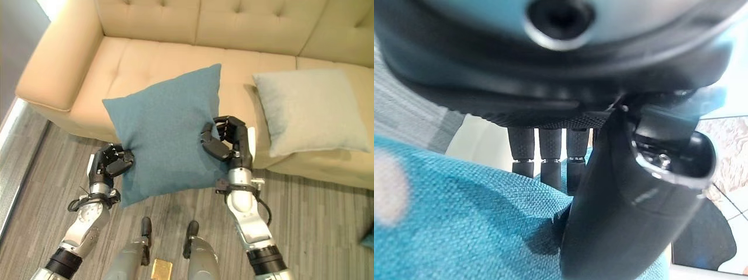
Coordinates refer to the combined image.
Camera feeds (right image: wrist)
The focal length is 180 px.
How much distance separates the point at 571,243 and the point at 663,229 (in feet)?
0.135

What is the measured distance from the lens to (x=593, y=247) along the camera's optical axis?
7.3 centimetres

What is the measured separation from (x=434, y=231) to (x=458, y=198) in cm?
1.3

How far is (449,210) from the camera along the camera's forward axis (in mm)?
68

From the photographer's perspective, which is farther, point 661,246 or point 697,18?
point 661,246

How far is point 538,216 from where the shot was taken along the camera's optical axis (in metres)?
0.086

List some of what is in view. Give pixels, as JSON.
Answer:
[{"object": "cloth", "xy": [479, 226]}]

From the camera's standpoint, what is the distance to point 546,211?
0.088m

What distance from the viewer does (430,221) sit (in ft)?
0.210

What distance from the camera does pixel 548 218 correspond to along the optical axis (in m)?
0.088

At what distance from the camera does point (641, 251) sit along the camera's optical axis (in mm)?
67

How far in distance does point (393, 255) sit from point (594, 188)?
7.0cm

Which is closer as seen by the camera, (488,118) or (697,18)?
(697,18)

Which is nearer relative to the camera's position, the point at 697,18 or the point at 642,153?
the point at 697,18

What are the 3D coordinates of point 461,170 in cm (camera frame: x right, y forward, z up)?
(-4.6, 7.5, -1.0)

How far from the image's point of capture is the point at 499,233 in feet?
0.247

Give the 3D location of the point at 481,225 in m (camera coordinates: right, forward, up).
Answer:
(-0.036, 0.072, -0.032)

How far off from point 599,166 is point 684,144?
31 mm
